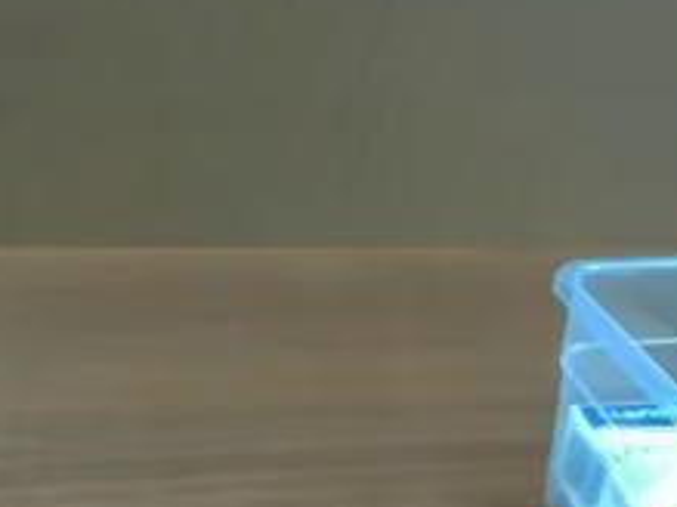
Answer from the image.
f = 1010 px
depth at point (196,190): 61.4 cm.
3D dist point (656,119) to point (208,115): 27.3 cm.
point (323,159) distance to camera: 61.8 cm.
